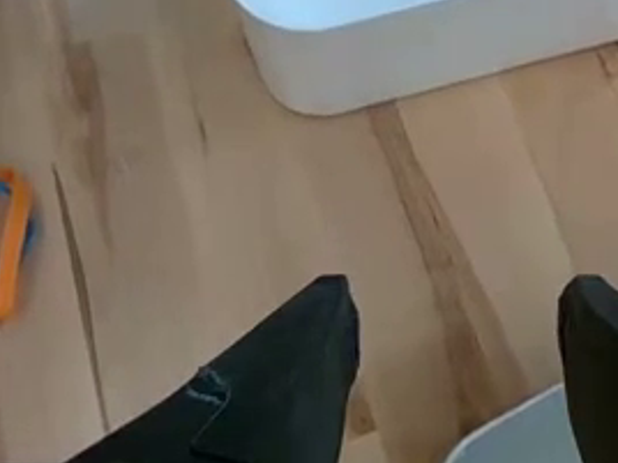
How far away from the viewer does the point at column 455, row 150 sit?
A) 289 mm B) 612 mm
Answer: A
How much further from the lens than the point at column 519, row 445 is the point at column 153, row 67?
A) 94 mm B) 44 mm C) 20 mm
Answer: B
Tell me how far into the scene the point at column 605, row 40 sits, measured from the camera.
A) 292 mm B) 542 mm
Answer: A
